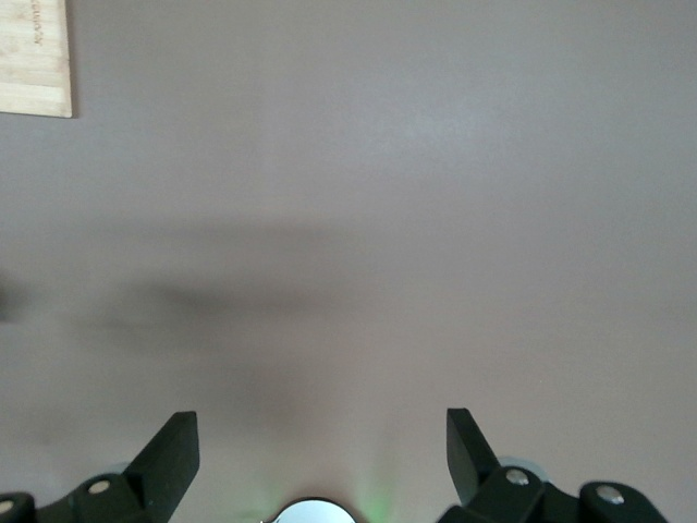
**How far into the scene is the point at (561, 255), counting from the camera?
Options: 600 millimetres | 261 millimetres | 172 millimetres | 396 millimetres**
600 millimetres

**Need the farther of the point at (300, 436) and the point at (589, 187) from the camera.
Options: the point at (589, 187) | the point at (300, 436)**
the point at (300, 436)

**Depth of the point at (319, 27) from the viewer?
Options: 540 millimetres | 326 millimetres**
540 millimetres

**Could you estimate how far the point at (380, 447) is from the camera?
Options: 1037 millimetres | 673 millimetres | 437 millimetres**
673 millimetres

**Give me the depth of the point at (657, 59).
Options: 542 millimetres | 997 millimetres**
542 millimetres

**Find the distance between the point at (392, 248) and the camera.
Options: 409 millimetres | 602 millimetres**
602 millimetres

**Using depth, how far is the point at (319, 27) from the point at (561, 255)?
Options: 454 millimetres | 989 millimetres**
454 millimetres

